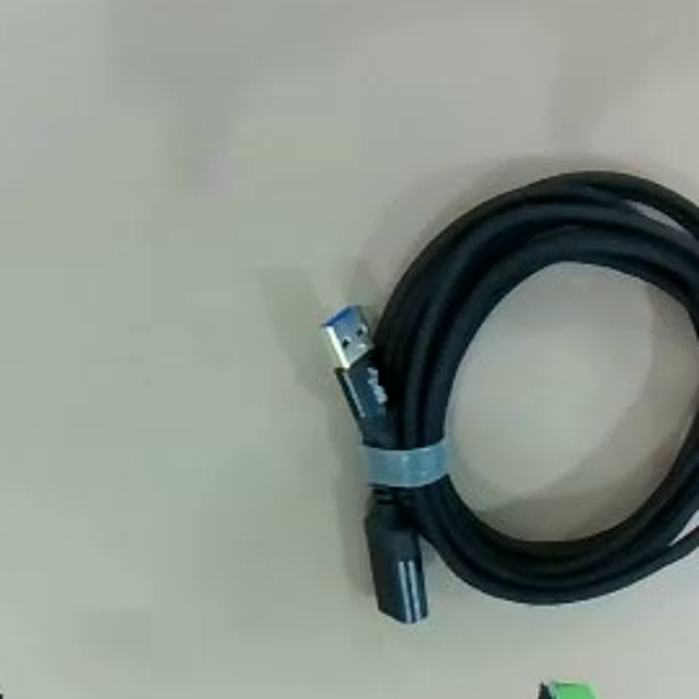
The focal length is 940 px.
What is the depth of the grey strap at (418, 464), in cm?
25.4
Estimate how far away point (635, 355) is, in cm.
25.9
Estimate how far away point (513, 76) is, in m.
0.23
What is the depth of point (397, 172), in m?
0.23
